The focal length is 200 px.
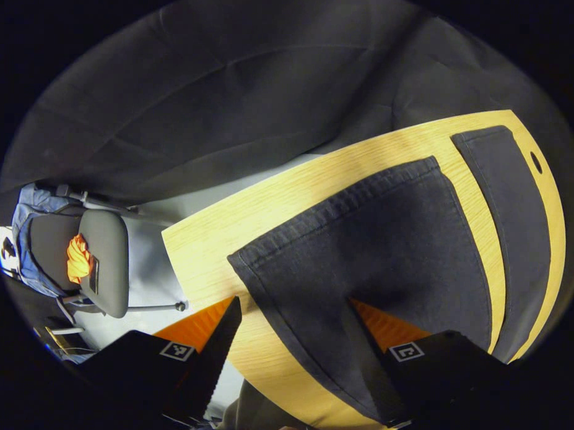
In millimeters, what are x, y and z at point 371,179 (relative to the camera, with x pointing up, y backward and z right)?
(32, -139, 64)

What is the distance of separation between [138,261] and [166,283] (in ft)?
1.026

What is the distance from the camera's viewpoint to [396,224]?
0.134 metres

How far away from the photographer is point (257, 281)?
14.1cm

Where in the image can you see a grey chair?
(103, 260)

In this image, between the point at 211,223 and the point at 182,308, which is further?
the point at 182,308

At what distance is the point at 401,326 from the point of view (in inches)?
3.24

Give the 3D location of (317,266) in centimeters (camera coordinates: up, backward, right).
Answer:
(-4.2, -13.8, 2.2)

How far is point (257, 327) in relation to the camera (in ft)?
0.457

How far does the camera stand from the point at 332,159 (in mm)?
150

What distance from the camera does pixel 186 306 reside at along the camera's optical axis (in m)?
1.021

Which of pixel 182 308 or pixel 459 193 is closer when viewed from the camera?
pixel 459 193

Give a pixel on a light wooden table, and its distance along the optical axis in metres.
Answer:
[242, 211], 0.153 metres

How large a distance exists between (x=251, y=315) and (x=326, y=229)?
0.329 feet

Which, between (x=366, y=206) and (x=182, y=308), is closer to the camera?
(x=366, y=206)

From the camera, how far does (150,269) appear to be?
108.5 centimetres

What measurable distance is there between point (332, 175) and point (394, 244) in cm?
7.7

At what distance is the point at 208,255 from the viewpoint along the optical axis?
0.152 m

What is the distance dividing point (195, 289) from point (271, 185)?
0.121 meters
